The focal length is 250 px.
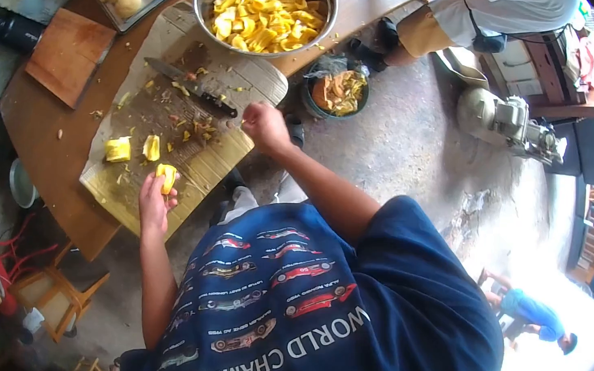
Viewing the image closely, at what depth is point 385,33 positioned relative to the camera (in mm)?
1547

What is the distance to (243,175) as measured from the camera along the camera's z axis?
145.1cm

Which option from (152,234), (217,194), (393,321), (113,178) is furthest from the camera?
(217,194)

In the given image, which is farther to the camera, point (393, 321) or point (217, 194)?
point (217, 194)

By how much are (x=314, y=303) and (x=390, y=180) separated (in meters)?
1.589

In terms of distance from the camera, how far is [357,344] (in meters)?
0.170

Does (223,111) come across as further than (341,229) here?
Yes

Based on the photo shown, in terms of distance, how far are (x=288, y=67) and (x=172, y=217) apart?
52.2cm

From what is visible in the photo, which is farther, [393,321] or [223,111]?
[223,111]

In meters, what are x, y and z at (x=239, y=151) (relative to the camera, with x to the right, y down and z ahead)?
(-0.148, -0.090, 0.636)

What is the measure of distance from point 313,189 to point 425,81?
167.1 cm

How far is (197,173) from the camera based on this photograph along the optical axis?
0.623m

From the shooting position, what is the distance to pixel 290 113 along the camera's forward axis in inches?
56.81

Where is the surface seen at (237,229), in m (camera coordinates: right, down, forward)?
(-0.102, 0.076, 0.419)

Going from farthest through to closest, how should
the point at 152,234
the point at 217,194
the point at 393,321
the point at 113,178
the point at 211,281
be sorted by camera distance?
the point at 217,194
the point at 113,178
the point at 152,234
the point at 211,281
the point at 393,321

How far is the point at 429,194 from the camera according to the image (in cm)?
179.5

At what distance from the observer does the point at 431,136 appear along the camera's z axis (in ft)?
5.560

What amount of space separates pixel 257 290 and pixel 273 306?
43mm

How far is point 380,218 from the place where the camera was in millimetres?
360

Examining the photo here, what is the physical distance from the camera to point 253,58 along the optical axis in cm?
60.9

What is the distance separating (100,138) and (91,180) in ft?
0.415

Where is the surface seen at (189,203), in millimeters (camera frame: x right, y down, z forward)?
(-291, 47, 636)

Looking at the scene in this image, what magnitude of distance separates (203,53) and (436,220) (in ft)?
6.882
